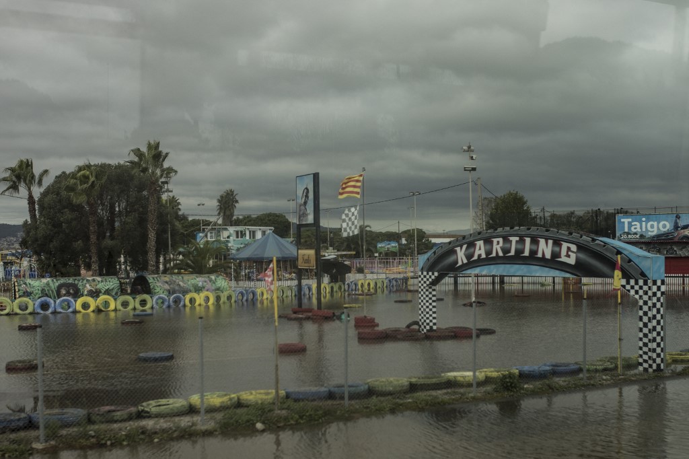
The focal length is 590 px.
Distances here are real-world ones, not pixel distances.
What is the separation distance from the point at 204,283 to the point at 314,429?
28992 mm

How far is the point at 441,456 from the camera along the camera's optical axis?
839cm

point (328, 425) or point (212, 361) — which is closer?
point (328, 425)

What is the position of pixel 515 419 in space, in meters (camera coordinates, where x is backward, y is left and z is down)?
(-10.27, -2.97, 3.29)

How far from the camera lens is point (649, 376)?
1342 centimetres

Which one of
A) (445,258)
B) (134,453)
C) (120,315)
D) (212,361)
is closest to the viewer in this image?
(134,453)

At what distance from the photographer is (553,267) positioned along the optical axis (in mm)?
16297

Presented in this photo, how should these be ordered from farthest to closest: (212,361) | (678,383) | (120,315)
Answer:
(120,315)
(212,361)
(678,383)

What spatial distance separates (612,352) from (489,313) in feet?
37.0

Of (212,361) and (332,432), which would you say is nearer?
(332,432)

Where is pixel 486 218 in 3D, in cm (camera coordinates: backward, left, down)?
(-7212, -1725, -135)

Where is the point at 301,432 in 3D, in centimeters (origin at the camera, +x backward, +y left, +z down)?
(-956, 69, 328)

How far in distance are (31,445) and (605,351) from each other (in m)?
15.1

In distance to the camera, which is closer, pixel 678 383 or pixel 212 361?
pixel 678 383

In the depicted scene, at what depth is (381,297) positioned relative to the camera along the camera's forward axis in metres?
40.4

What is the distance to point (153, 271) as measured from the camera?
44.3 m

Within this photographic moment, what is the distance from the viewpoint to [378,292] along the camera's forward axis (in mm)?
44344

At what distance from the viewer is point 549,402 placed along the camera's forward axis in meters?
11.5

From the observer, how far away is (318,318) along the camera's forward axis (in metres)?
27.5

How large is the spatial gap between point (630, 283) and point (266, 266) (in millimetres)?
55840

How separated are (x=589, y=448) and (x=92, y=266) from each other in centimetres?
4086

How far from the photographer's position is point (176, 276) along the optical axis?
3647 centimetres

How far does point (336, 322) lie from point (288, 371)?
11391 mm
